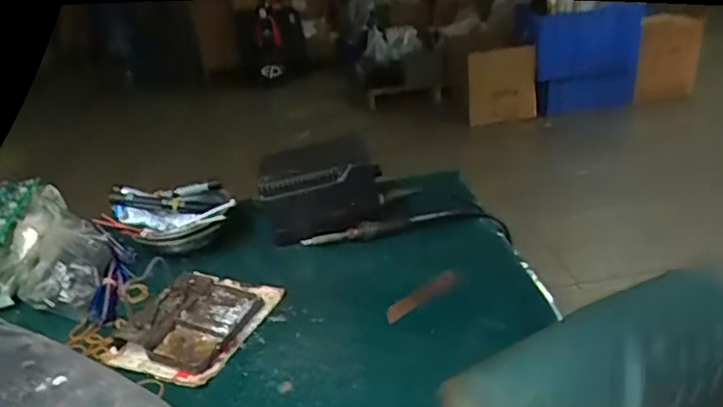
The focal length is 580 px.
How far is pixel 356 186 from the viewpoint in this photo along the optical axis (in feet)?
2.390

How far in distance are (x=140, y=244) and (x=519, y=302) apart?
0.457 meters

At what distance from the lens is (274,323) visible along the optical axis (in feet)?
1.941

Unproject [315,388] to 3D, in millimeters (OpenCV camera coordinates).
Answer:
(-40, 160, 498)

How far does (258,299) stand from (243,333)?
5.1cm

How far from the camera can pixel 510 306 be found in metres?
0.624

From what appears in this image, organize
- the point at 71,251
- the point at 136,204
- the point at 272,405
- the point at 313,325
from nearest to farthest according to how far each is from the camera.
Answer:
the point at 272,405 → the point at 313,325 → the point at 71,251 → the point at 136,204

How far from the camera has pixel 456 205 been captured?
74.0cm

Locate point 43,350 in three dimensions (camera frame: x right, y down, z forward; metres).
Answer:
(-0.258, 0.119, 0.468)

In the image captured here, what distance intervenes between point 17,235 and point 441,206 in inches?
19.82

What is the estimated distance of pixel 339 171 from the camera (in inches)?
27.95

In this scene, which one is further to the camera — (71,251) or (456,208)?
(456,208)

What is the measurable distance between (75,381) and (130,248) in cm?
32.3

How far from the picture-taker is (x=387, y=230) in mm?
715

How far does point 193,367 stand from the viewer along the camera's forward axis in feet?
1.723

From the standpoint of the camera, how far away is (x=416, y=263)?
2.117 feet

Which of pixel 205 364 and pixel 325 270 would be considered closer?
pixel 205 364

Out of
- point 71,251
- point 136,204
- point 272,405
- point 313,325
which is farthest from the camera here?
point 136,204

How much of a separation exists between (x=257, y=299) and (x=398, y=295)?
0.497ft

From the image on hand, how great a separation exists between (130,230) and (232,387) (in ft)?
0.915

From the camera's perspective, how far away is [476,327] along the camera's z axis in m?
0.572

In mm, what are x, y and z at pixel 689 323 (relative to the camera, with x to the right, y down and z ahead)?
(87, 32, 154)
